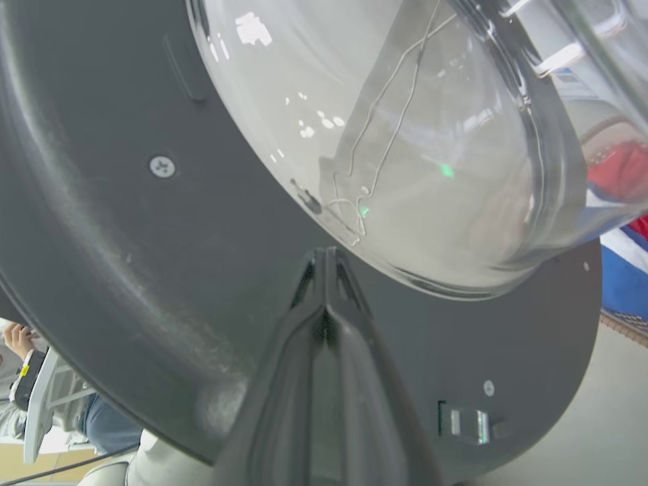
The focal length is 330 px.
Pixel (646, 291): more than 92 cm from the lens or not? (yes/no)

no

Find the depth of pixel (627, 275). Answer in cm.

around 37.9 cm

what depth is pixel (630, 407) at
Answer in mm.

around 445 mm

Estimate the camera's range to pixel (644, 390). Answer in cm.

around 43.5 cm

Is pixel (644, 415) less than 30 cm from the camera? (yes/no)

no

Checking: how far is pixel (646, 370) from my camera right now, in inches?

around 17.3 in

